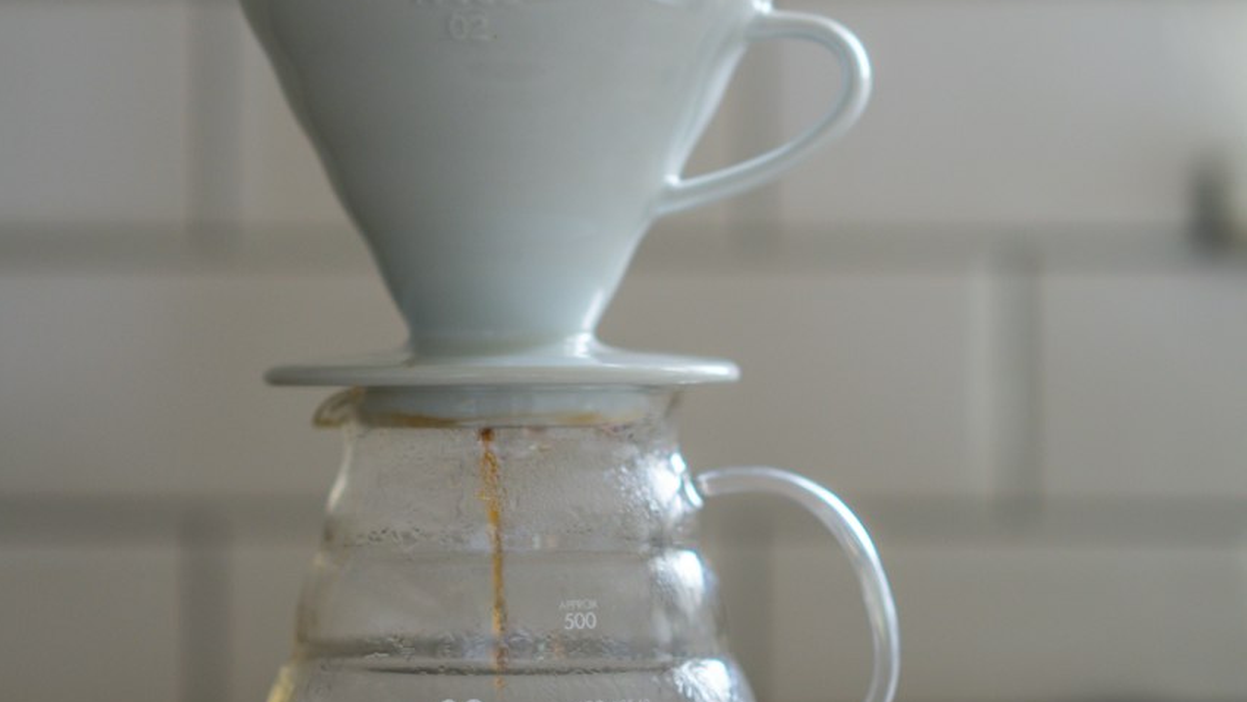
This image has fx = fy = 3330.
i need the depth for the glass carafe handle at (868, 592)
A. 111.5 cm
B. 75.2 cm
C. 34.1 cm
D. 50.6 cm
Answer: B
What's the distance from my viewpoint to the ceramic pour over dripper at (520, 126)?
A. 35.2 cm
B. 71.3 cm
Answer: B
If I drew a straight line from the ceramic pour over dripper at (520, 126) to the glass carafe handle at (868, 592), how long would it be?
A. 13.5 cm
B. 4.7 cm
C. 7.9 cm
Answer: A
